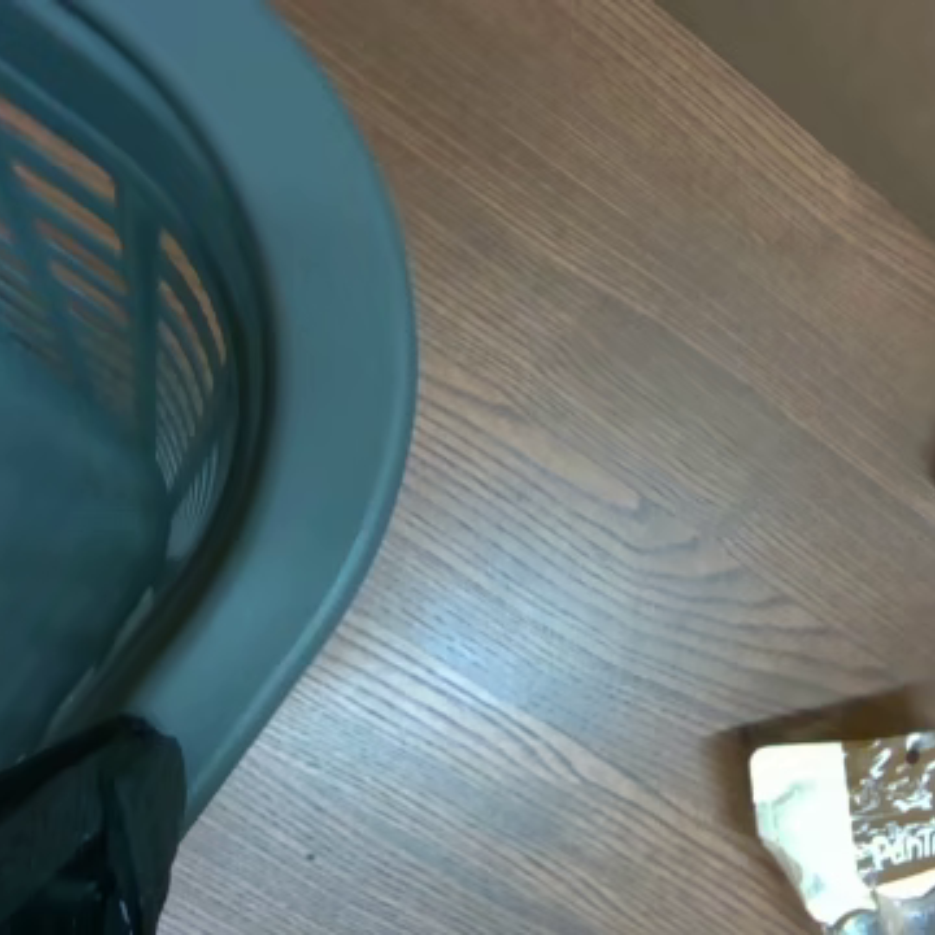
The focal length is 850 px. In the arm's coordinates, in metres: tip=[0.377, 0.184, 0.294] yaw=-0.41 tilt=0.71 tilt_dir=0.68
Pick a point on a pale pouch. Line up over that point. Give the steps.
Pale pouch: pixel (868, 803)
Where the gripper would land: (318, 648)
Gap right in the image ≈ 0.251 m
Gap up in the image ≈ -0.072 m
Image right, in the arm's axes = (cos(yaw), sin(yaw)) = (cos(-0.41), sin(-0.41)) = (0.917, -0.399)
Image up, in the arm's axes = (-sin(yaw), cos(yaw)) = (0.399, 0.917)
Move = gap right × image right + gap up × image up = 0.251 × (0.917, -0.399) + (-0.072) × (0.399, 0.917) = (0.201, -0.166) m
Goal = tip + move = (0.377, 0.184) + (0.201, -0.166) = (0.578, 0.018) m
Length of the move = √(0.201² + (-0.166)²) = 0.261 m
Lined up before moving (within 0.02 m)? 0.261 ≥ 0.02, so no
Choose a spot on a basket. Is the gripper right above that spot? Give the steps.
Basket: pixel (79, 559)
Where the gripper would land: (318, 648)
Gap right in the image ≈ -0.093 m
Gap up in the image ≈ 0.035 m
Image right, in the arm's axes = (cos(yaw), sin(yaw)) = (cos(-0.41), sin(-0.41)) = (0.917, -0.399)
Image up, in the arm's axes = (-sin(yaw), cos(yaw)) = (0.399, 0.917)
Move = gap right × image right + gap up × image up = -0.093 × (0.917, -0.399) + 0.035 × (0.399, 0.917) = (-0.071, 0.069) m
Goal = tip + move = (0.377, 0.184) + (-0.071, 0.069) = (0.306, 0.253) m
Length of the move = √((-0.071)² + 0.069²) = 0.099 m
Lined up (within 0.02 m)? 0.099 ≥ 0.02, so no
